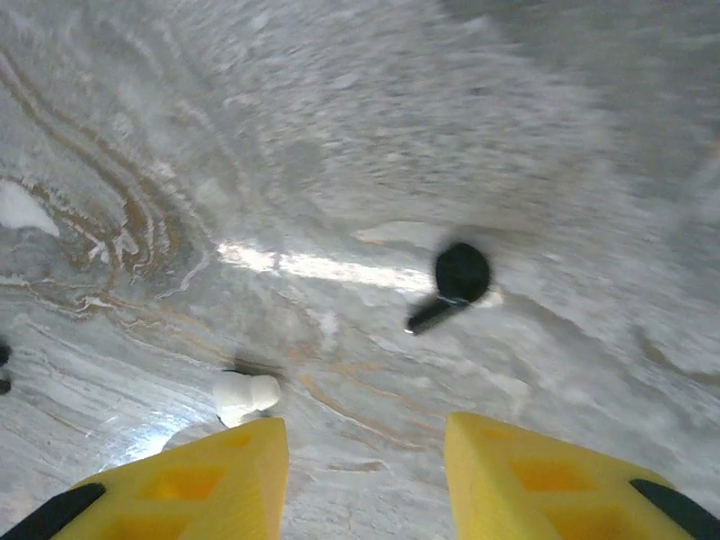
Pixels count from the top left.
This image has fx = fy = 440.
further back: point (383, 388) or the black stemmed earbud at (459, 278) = point (383, 388)
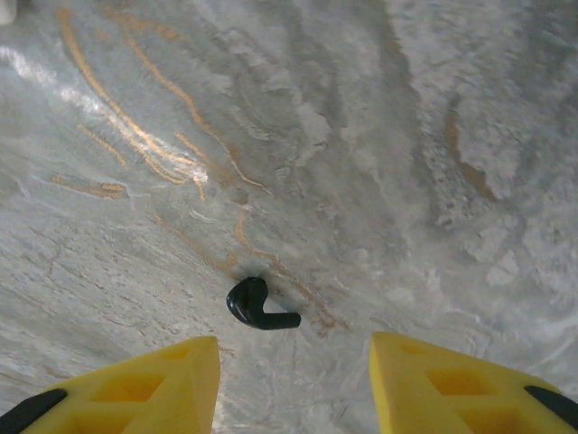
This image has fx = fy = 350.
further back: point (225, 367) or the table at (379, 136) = point (225, 367)
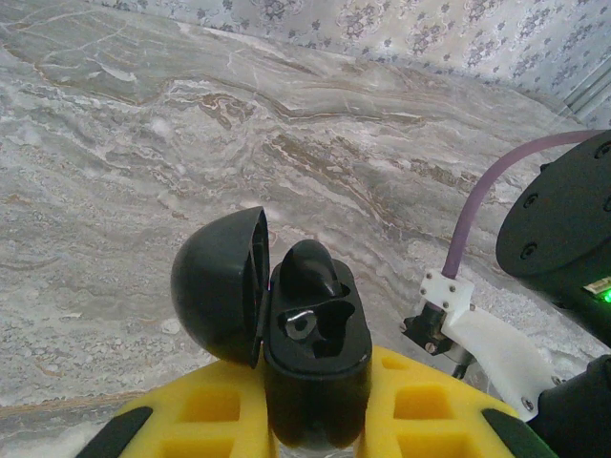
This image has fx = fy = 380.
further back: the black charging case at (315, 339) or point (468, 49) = point (468, 49)
